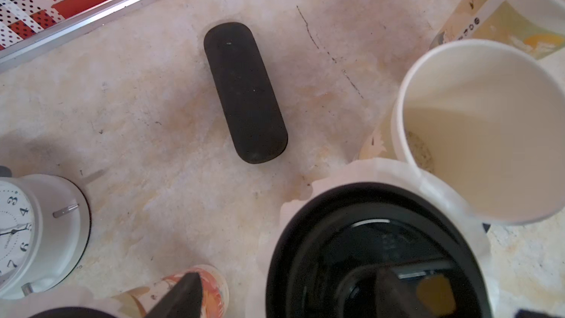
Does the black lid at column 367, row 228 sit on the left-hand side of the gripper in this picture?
No.
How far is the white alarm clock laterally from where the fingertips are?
0.262 metres to the left.
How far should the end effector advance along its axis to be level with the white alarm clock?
Approx. 0.113 metres.
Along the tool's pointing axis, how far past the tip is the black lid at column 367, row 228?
Approx. 0.012 metres.
